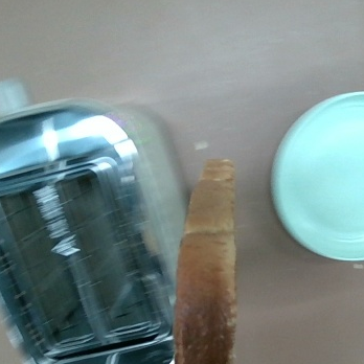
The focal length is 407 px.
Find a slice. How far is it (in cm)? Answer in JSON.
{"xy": [205, 285], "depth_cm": 11.2}
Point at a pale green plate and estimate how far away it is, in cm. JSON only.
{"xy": [361, 176], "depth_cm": 49.3}
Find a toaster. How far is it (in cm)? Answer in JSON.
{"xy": [62, 275], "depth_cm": 34.0}
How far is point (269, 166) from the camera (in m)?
0.495
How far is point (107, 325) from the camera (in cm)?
35.5
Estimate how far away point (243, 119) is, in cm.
47.9
